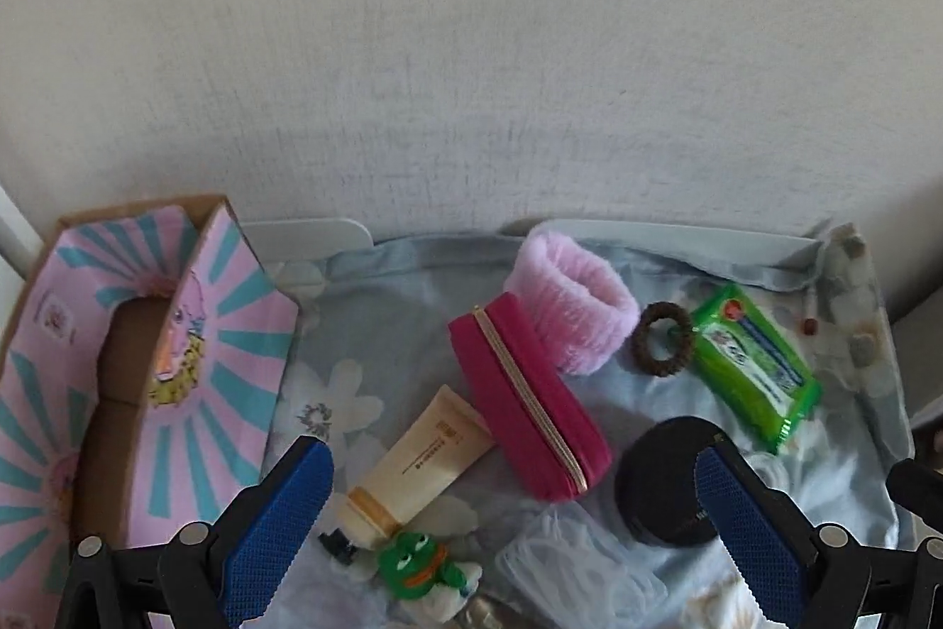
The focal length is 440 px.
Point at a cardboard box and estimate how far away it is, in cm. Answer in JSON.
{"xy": [143, 356], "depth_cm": 21.1}
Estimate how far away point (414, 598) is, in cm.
16.9
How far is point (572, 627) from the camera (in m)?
0.168
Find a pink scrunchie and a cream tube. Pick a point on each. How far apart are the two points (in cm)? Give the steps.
Pink scrunchie: pixel (580, 309), depth: about 21.5 cm
Cream tube: pixel (450, 434), depth: about 20.9 cm
Gap across the image: about 8.8 cm
Depth gap = 21.5 - 20.9 = 0.6 cm
Total distance = sqrt(gap across the image^2 + depth gap^2) = sqrt(8.8^2 + 0.6^2) = 8.8 cm
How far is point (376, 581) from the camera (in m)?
0.182
